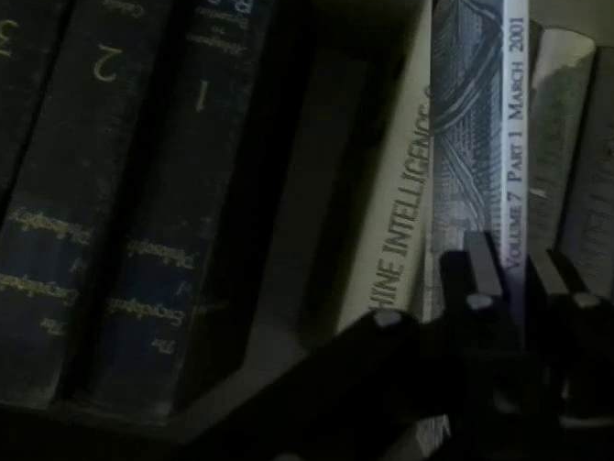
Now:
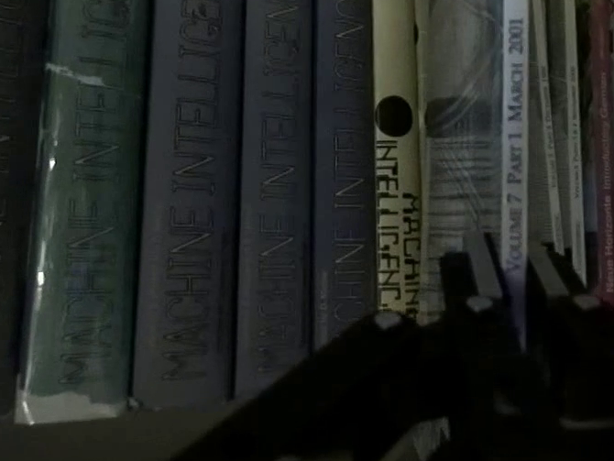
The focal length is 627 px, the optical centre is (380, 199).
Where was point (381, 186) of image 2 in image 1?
out of view
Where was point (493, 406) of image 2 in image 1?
on the gripper
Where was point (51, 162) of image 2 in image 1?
hidden
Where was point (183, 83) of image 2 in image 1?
[594, 201]
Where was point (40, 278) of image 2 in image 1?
hidden
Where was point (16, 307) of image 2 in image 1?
hidden
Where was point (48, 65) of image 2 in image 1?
hidden
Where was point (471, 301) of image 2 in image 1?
on the gripper
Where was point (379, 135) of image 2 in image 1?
out of view
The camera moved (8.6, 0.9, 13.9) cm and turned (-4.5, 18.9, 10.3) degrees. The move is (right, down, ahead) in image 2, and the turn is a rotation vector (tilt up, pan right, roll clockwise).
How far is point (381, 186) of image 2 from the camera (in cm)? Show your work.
Same point in image 1: out of view, so can't triangulate
Depth ≈ 34.1 cm
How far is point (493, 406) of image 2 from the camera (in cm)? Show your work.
Same point in image 1: it moves with the camera, so can't triangulate
Depth ≈ 9.0 cm
